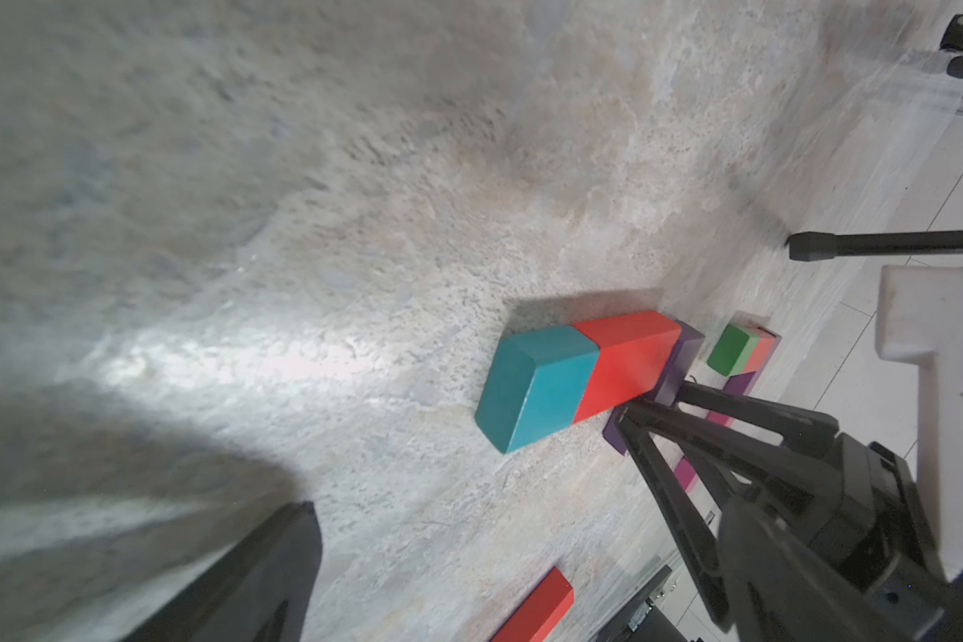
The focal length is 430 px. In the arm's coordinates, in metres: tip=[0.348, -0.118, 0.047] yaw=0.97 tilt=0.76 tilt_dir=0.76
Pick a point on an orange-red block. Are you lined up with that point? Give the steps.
Orange-red block: pixel (635, 340)
Going straight down, the gripper lands at: (434, 419)
Error right in the picture ≈ 0.068 m
Error up in the picture ≈ -0.006 m (measured parallel to the ground, though from here the point appears above the landing spot)
Picture right, in the arm's axes = (cos(yaw), sin(yaw)) = (cos(0.97), sin(0.97)) = (0.565, 0.825)
Picture up, in the arm's axes = (-sin(yaw), cos(yaw)) = (-0.825, 0.565)
Move = error right · picture right + error up · picture up = 0.068 · (0.565, 0.825) + (-0.006) · (-0.825, 0.565) = (0.043, 0.053) m
Target = tip + move = (0.348, -0.118) + (0.043, 0.053) = (0.391, -0.065) m
Distance to move = √(0.043² + 0.053²) = 0.068 m
Lined up (within 0.02 m)? 0.068 ≥ 0.02, so no
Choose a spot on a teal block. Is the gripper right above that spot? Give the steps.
Teal block: pixel (544, 361)
Going straight down, the gripper lands at: (434, 419)
Error right in the picture ≈ 0.027 m
Error up in the picture ≈ 0.012 m
Picture right, in the arm's axes = (cos(yaw), sin(yaw)) = (cos(0.97), sin(0.97)) = (0.565, 0.825)
Picture up, in the arm's axes = (-sin(yaw), cos(yaw)) = (-0.825, 0.565)
Move = error right · picture right + error up · picture up = 0.027 · (0.565, 0.825) + 0.012 · (-0.825, 0.565) = (0.005, 0.029) m
Target = tip + move = (0.348, -0.118) + (0.005, 0.029) = (0.353, -0.089) m
Distance to move = √(0.005² + 0.029²) = 0.029 m
Lined up (within 0.02 m)? 0.029 ≥ 0.02, so no
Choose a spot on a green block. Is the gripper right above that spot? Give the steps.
Green block: pixel (738, 342)
Going straight down, the gripper lands at: (434, 419)
Error right in the picture ≈ 0.203 m
Error up in the picture ≈ -0.095 m (measured parallel to the ground, though from here the point appears above the landing spot)
Picture right, in the arm's axes = (cos(yaw), sin(yaw)) = (cos(0.97), sin(0.97)) = (0.565, 0.825)
Picture up, in the arm's axes = (-sin(yaw), cos(yaw)) = (-0.825, 0.565)
Move = error right · picture right + error up · picture up = 0.203 · (0.565, 0.825) + (-0.095) · (-0.825, 0.565) = (0.193, 0.114) m
Target = tip + move = (0.348, -0.118) + (0.193, 0.114) = (0.541, -0.004) m
Distance to move = √(0.193² + 0.114²) = 0.224 m
Lined up (within 0.02 m)? 0.224 ≥ 0.02, so no
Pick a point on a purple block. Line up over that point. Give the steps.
Purple block: pixel (673, 377)
Going straight down, the gripper lands at: (434, 419)
Error right in the picture ≈ 0.108 m
Error up in the picture ≈ -0.051 m (measured parallel to the ground, though from here the point appears above the landing spot)
Picture right, in the arm's axes = (cos(yaw), sin(yaw)) = (cos(0.97), sin(0.97)) = (0.565, 0.825)
Picture up, in the arm's axes = (-sin(yaw), cos(yaw)) = (-0.825, 0.565)
Move = error right · picture right + error up · picture up = 0.108 · (0.565, 0.825) + (-0.051) · (-0.825, 0.565) = (0.103, 0.060) m
Target = tip + move = (0.348, -0.118) + (0.103, 0.060) = (0.451, -0.058) m
Distance to move = √(0.103² + 0.060²) = 0.119 m
Lined up before moving (within 0.02 m)? 0.119 ≥ 0.02, so no
